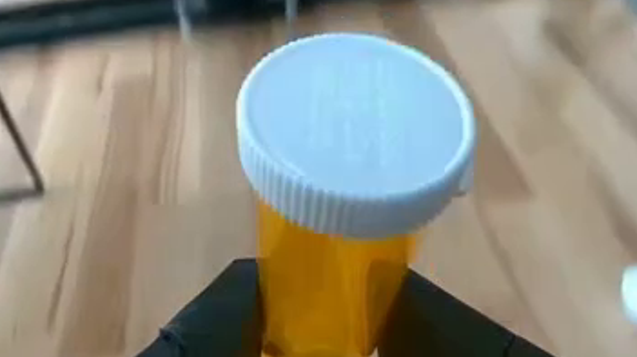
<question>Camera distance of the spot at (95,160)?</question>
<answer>Approximately 17.4 inches</answer>
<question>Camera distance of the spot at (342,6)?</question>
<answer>Approximately 23.3 inches</answer>
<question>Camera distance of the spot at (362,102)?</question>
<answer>Approximately 2.8 inches</answer>
